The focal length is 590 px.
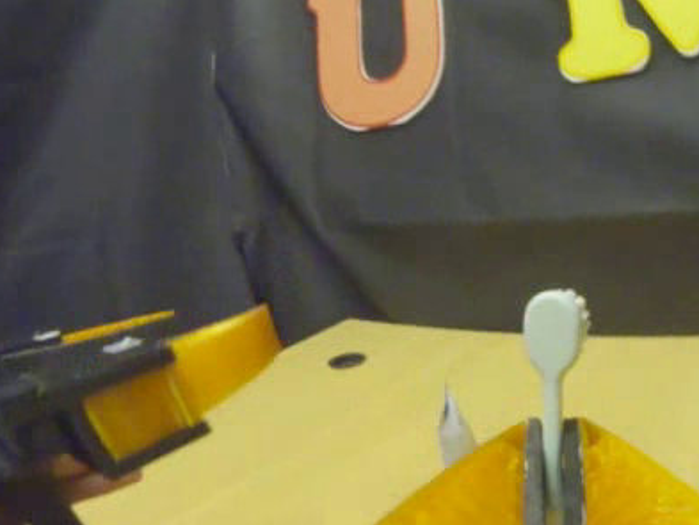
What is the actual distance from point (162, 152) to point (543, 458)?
115.5 cm

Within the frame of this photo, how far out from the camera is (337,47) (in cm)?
93.3

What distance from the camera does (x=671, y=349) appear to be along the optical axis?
0.571 meters

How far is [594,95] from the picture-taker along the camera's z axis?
0.584 meters

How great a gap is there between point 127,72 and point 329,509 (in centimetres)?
102.4

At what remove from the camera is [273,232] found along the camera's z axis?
119.2 centimetres

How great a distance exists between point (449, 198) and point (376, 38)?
1.066ft

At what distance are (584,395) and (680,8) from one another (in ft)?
1.598

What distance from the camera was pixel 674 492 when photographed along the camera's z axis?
0.100m

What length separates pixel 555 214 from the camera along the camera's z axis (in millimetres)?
664

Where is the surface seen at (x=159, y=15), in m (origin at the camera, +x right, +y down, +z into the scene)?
(-0.466, -0.564, 1.111)

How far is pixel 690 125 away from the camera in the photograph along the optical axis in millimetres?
502

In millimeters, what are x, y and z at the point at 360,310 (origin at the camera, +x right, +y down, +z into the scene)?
(17, 100, 1060)

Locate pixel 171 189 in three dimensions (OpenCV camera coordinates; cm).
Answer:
(-38.5, -15.3, 116.7)

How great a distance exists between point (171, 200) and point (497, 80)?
75.7 cm

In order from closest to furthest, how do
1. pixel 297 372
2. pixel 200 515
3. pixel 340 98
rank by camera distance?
pixel 200 515 < pixel 297 372 < pixel 340 98

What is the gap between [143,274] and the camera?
1.133 m

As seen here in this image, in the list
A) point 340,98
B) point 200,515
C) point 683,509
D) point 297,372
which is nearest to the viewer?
point 683,509

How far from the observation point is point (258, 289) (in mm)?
1273

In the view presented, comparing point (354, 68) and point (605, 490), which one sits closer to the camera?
point (605, 490)

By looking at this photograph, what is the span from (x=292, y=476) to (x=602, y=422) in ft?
0.999

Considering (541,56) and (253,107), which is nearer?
(541,56)
